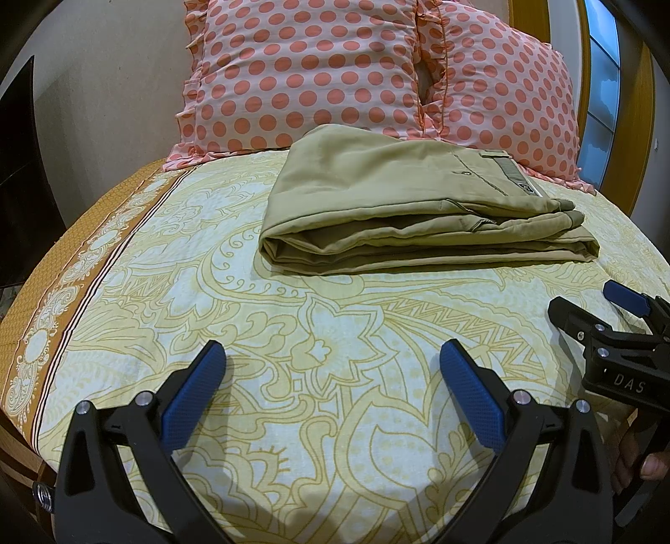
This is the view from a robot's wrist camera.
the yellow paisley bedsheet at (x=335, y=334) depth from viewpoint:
5.0 inches
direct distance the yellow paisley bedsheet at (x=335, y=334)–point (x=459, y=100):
19.7 inches
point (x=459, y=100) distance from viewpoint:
14.5 inches
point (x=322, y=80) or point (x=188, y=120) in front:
point (x=322, y=80)
